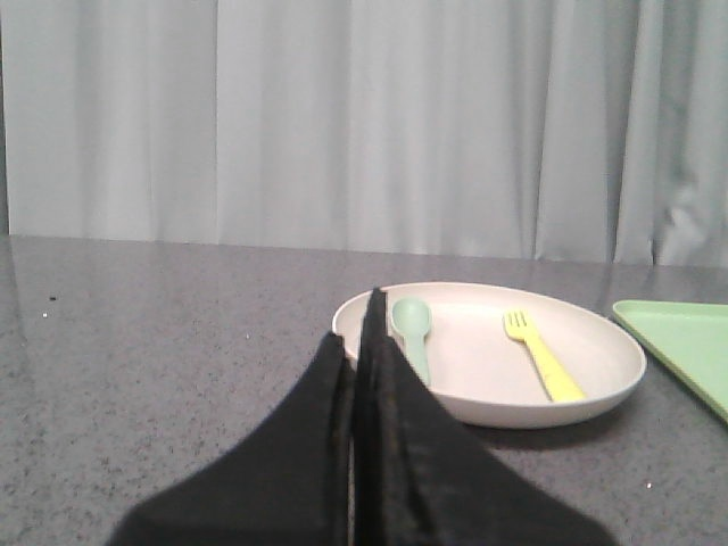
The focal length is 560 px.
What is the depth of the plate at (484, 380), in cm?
40.0
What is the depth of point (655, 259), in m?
0.784
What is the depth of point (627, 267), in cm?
75.8
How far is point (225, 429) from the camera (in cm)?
33.6
